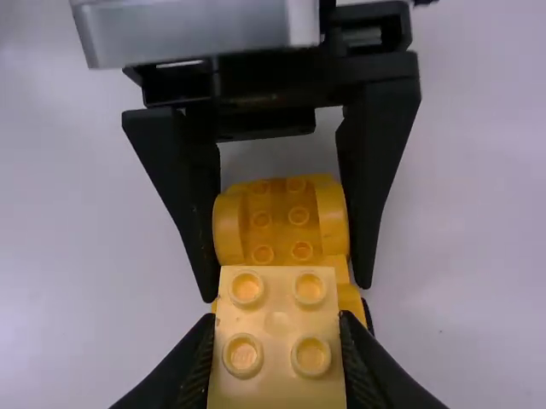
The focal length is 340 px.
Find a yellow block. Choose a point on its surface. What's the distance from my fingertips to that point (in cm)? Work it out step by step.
Where the fingertips would meet: at (276, 331), depth ≈ 9.5 cm
Yellow block: at (277, 345), depth ≈ 8.5 cm
Ahead = object depth - fingertip depth = 8.5 - 9.5 = -1.0 cm
Right of the fingertips ≈ 0.0 cm
Down from the fingertips ≈ 0.0 cm
Total distance = √(ahead² + right² + down²) = √((-1.0)² + 0.0² + 0.0²) = 1.0 cm
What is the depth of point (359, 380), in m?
0.071
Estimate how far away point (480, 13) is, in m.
0.237
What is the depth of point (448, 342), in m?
0.136
